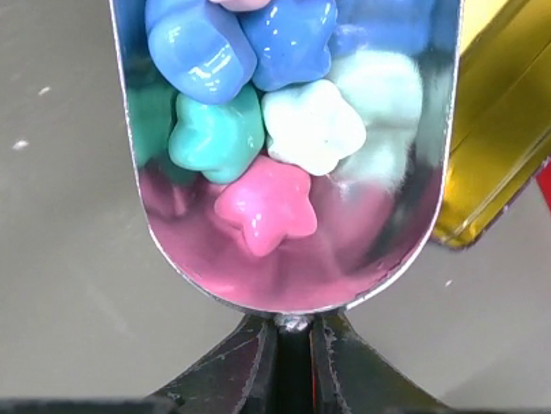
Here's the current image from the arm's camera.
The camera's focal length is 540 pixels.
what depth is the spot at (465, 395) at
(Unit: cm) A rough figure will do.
Looking through the camera, the spot at (465, 395) is about 31 cm away.
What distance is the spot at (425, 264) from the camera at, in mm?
Looking through the camera, the spot at (425, 264) is about 262 mm away.
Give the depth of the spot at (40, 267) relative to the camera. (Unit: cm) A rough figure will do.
The camera sees the spot at (40, 267) at a depth of 21 cm.
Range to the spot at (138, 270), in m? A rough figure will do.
The spot at (138, 270) sits 0.22 m from the camera.
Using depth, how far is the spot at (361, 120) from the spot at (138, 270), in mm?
In the real scene, the spot at (361, 120) and the spot at (138, 270) are separated by 138 mm, point to point.
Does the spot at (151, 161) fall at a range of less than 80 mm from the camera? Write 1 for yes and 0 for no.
0
